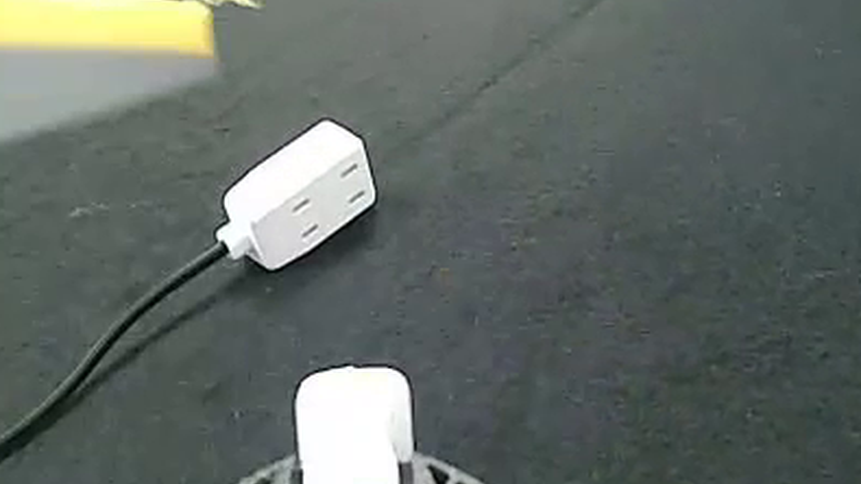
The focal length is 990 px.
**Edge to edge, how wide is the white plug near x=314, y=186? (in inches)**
The white plug near x=314, y=186 is approximately 1.3 inches in width.

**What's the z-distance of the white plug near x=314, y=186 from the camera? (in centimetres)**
From the viewpoint of this photo, the white plug near x=314, y=186 is 33.2 centimetres away.

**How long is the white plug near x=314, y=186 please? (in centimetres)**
The true length of the white plug near x=314, y=186, not its pixel size, is 5.8 centimetres.

